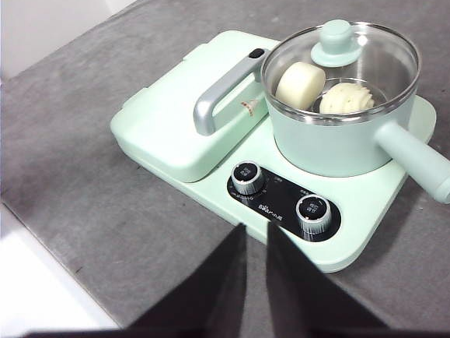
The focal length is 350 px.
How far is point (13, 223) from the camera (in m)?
0.49
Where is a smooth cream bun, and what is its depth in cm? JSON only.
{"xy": [301, 82], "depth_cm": 38.8}
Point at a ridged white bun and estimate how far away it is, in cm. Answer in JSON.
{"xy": [347, 97], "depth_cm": 36.5}
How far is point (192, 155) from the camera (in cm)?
39.5
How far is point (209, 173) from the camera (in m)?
0.41
